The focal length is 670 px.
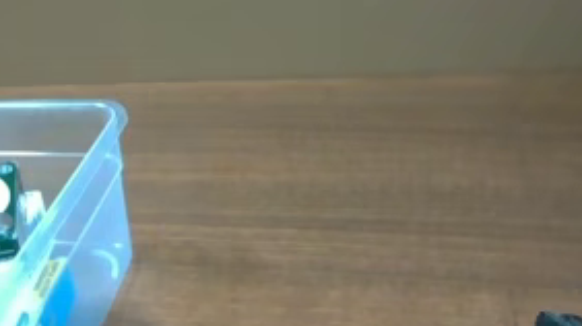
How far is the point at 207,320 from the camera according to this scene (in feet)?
1.217

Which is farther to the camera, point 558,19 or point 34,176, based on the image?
point 558,19

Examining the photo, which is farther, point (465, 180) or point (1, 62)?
point (1, 62)

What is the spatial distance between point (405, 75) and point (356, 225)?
231 mm

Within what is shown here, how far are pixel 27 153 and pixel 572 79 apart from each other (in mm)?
455

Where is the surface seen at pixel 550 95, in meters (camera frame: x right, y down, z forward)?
(0.213, -0.057, 0.574)

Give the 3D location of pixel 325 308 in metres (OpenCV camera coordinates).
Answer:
(0.017, 0.078, 0.376)

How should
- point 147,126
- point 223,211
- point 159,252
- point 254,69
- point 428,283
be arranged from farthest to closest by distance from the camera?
point 254,69
point 147,126
point 223,211
point 159,252
point 428,283

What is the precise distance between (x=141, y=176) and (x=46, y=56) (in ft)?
0.726

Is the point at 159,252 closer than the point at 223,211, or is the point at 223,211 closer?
the point at 159,252

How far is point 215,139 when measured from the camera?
544 mm

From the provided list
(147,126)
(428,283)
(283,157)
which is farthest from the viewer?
(147,126)

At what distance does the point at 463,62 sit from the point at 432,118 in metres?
0.090

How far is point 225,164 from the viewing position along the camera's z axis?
20.01 inches

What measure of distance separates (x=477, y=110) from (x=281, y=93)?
16.9cm

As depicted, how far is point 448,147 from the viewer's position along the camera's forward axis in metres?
0.512

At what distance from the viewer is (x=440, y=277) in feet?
1.290

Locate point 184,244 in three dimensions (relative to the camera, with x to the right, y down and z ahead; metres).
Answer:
(-0.068, 0.051, 0.428)

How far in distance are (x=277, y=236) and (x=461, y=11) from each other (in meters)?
0.281

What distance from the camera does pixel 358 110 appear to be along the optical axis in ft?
1.881

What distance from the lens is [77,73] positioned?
645 millimetres

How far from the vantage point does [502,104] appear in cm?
56.5

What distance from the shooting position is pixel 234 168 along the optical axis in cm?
50.5
